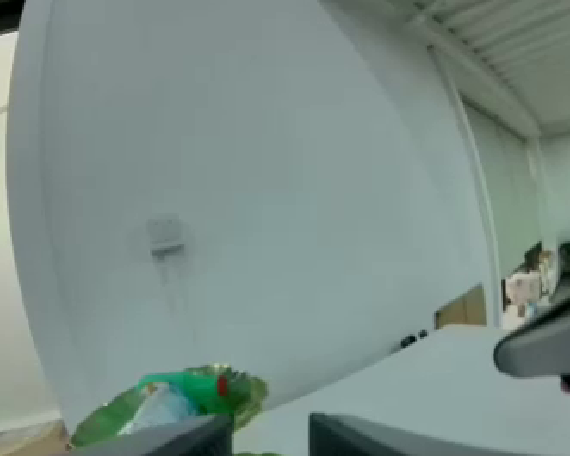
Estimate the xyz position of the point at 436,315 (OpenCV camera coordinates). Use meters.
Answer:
(0.732, 0.387, 1.108)

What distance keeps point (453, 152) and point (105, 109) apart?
177.5cm

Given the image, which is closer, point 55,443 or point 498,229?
point 55,443

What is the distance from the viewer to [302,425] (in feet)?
1.492

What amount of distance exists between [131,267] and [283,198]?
470mm

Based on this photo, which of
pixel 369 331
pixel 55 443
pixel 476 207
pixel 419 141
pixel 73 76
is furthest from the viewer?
pixel 476 207

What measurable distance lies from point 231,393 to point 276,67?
1.024 metres

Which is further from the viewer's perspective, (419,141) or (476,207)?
(476,207)

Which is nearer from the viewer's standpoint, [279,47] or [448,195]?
[279,47]

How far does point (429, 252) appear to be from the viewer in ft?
3.780

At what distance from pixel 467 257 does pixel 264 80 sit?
1397mm

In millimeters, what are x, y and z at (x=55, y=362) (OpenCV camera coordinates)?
(-514, 275, 401)

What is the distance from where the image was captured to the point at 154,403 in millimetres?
150

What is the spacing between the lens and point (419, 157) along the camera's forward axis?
1.258 meters

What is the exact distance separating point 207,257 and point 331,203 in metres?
0.458

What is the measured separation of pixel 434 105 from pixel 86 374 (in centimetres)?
208.1

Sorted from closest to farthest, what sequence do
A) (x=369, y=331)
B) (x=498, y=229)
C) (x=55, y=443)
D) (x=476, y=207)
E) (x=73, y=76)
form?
(x=55, y=443) < (x=73, y=76) < (x=369, y=331) < (x=476, y=207) < (x=498, y=229)

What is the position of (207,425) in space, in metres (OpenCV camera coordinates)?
(-0.030, 0.078, 0.081)

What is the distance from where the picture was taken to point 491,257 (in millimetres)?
1573

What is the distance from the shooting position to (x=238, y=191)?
0.738 metres

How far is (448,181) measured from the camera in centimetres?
139.3

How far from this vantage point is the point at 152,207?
616mm

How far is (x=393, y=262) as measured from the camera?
1002mm
